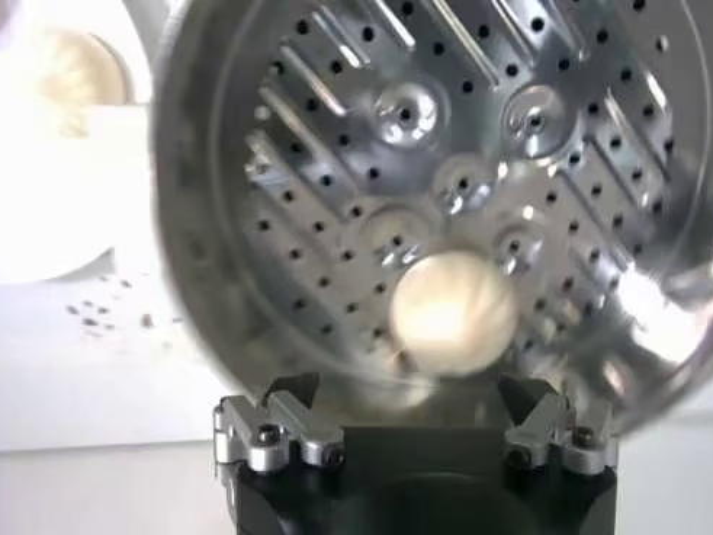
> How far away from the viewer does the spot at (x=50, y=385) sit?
526 millimetres.
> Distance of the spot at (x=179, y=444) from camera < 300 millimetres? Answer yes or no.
No.
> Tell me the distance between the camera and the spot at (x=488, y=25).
240 millimetres.
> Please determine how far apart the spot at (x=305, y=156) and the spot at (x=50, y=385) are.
432 millimetres.
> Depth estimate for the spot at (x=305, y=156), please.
272 millimetres.
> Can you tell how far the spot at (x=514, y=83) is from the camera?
251 millimetres.
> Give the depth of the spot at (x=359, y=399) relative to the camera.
300 millimetres.
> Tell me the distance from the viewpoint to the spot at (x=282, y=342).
297 millimetres.
